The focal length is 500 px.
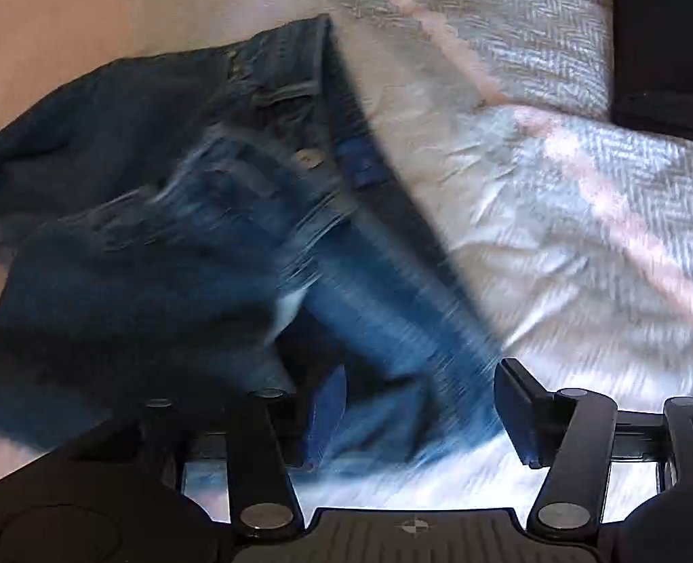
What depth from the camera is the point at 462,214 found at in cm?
36.5

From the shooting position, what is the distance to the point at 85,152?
0.44 m

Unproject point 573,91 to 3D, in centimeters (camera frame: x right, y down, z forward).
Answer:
(19.7, -16.8, 39.4)

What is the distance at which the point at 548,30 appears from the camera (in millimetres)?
427

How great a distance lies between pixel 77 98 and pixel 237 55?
0.19 metres

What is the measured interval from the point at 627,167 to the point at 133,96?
463 mm

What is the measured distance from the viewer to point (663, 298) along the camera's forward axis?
312mm

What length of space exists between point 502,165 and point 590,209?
0.253ft

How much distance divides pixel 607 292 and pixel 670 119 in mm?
180

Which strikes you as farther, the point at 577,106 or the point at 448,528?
the point at 577,106

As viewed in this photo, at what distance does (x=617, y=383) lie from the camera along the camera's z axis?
0.29 meters

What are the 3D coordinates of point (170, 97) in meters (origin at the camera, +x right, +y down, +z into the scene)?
(-0.173, -0.173, 0.446)

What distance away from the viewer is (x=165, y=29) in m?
0.53

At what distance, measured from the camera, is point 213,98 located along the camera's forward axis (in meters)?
0.43

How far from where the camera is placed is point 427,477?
282mm

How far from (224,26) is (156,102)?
5.34 inches

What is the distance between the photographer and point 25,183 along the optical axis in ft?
1.47

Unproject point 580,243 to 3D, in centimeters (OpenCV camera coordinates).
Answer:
(17.0, -2.7, 34.4)

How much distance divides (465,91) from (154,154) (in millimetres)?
276

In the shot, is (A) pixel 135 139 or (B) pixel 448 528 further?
(A) pixel 135 139
